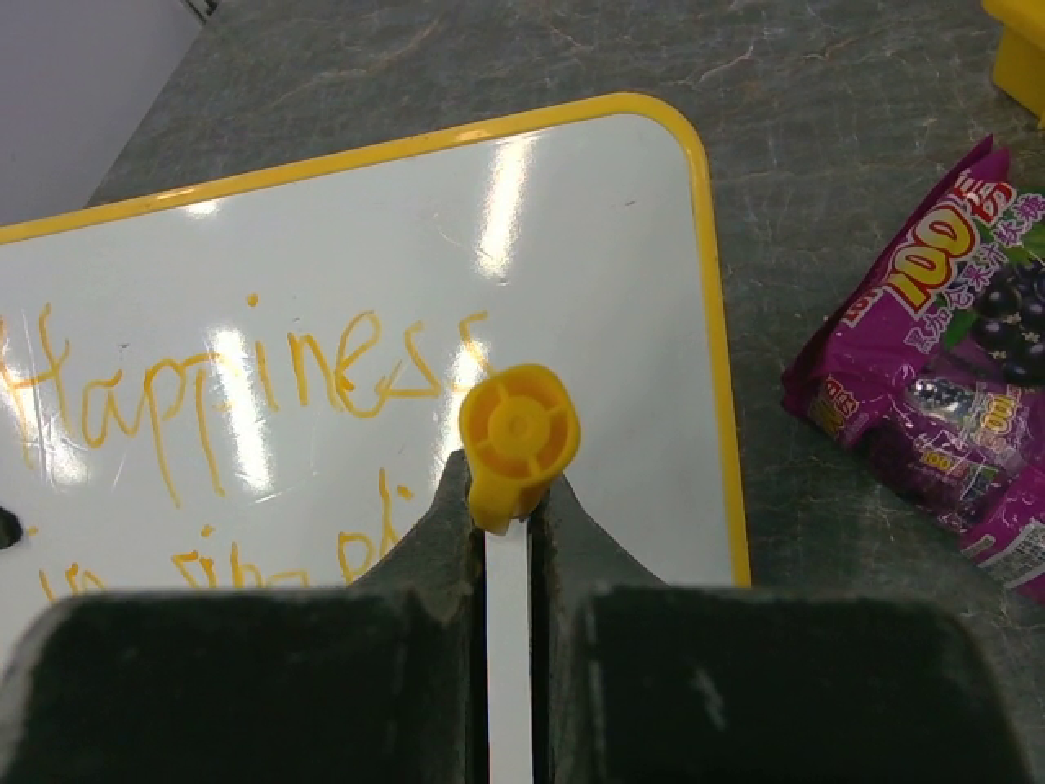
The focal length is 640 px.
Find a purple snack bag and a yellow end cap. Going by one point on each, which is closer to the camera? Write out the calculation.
Purple snack bag: pixel (923, 374), depth ≈ 23.4 cm
Yellow end cap: pixel (520, 428), depth ≈ 7.4 cm
Comparison: 7.4 < 23.4
Answer: yellow end cap
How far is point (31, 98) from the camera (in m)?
0.647
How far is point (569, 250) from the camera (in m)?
0.200
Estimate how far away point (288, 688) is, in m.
0.032
